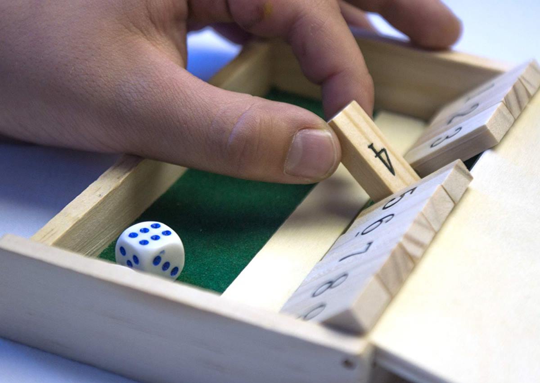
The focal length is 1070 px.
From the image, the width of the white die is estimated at 0.6 in.
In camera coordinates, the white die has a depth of 9.8 in.
